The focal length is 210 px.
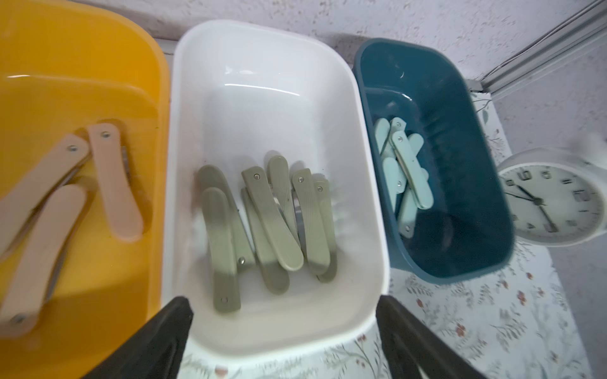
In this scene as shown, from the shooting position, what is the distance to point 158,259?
127 millimetres

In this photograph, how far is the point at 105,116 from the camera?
0.184m

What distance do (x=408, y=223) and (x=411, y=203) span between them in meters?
0.023

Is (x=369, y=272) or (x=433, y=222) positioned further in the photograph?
(x=433, y=222)

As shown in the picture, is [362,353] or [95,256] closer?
[95,256]

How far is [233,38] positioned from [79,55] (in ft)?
0.406

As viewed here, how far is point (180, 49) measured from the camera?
0.165 metres

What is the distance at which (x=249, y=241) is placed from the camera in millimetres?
194

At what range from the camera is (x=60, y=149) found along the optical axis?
162 mm

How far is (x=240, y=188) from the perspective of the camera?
201 mm

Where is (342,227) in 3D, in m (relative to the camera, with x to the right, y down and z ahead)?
(0.054, 0.037, 0.212)

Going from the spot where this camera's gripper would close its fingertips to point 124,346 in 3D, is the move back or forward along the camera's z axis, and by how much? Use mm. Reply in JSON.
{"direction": "back", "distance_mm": 29}

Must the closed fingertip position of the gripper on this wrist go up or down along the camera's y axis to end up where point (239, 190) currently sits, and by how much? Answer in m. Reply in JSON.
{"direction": "up", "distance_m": 0.049}

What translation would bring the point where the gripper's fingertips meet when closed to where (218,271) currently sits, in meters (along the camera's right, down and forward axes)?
(-0.055, 0.011, 0.073)

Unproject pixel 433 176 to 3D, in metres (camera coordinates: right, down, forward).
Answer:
(0.199, -0.015, 0.292)

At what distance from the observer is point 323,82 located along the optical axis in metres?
0.247

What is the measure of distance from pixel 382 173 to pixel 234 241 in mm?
148

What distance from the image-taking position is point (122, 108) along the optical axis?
19.1 centimetres

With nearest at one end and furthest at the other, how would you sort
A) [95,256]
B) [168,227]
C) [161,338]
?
[161,338] < [168,227] < [95,256]

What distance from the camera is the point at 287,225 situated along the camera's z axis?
0.191 meters

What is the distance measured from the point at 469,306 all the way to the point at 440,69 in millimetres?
276

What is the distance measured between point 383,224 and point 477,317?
203mm

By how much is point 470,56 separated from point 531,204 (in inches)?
8.85

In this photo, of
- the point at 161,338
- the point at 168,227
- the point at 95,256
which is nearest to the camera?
the point at 161,338

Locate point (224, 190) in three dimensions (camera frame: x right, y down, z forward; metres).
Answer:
(-0.056, 0.002, 0.186)

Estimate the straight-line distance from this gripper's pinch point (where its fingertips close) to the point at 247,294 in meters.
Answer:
0.099

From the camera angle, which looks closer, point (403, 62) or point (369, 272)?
point (369, 272)
